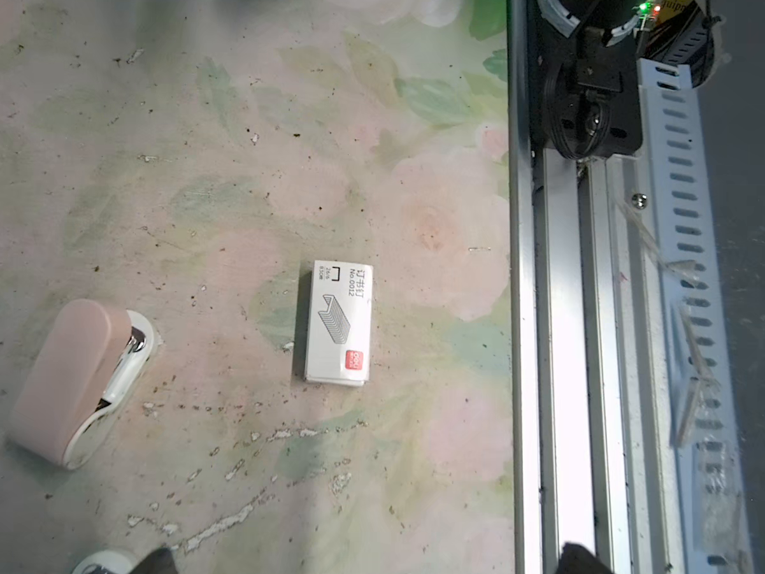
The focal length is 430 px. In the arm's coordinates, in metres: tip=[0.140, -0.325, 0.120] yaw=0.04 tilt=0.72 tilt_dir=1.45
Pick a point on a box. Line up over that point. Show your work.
Box: at (337, 324)
Spot straight below the gripper: (325, 493)
Gap right in the picture ≈ 0.003 m
Gap up in the picture ≈ 0.073 m
Picture right, in the arm's axes = (cos(yaw), sin(yaw)) = (cos(0.04), sin(0.04)) = (0.999, 0.040)
Picture up, in the arm's axes = (-sin(yaw), cos(yaw)) = (-0.040, 0.999)
Move = gap right × picture right + gap up × picture up = 0.003 × (0.999, 0.040) + 0.073 × (-0.040, 0.999) = (0.000, 0.073) m
Target = tip + move = (0.140, -0.325) + (0.000, 0.073) = (0.140, -0.252) m
Length of the move = √(0.000² + 0.073²) = 0.073 m
Already lined up (within 0.02 m)? 0.073 ≥ 0.02, so no
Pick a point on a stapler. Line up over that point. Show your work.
Stapler: at (74, 382)
Spot straight below the gripper: (325, 493)
Gap right in the picture ≈ -0.099 m
Gap up in the picture ≈ 0.045 m
Picture right, in the arm's axes = (cos(yaw), sin(yaw)) = (cos(0.04), sin(0.04)) = (0.999, 0.040)
Picture up, in the arm's axes = (-sin(yaw), cos(yaw)) = (-0.040, 0.999)
Move = gap right × picture right + gap up × picture up = -0.099 × (0.999, 0.040) + 0.045 × (-0.040, 0.999) = (-0.101, 0.041) m
Target = tip + move = (0.140, -0.325) + (-0.101, 0.041) = (0.039, -0.284) m
Length of the move = √((-0.101)² + 0.041²) = 0.109 m
Already lined up (within 0.02 m)? 0.109 ≥ 0.02, so no
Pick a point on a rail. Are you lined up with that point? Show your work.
Rail: at (562, 363)
Spot straight below the gripper: (325, 493)
Gap right in the picture ≈ 0.130 m
Gap up in the picture ≈ 0.060 m
Picture right, in the arm's axes = (cos(yaw), sin(yaw)) = (cos(0.04), sin(0.04)) = (0.999, 0.040)
Picture up, in the arm's axes = (-sin(yaw), cos(yaw)) = (-0.040, 0.999)
Move = gap right × picture right + gap up × picture up = 0.130 × (0.999, 0.040) + 0.060 × (-0.040, 0.999) = (0.127, 0.065) m
Target = tip + move = (0.140, -0.325) + (0.127, 0.065) = (0.267, -0.260) m
Length of the move = √(0.127² + 0.065²) = 0.143 m
Lined up (within 0.02 m)? 0.143 ≥ 0.02, so no
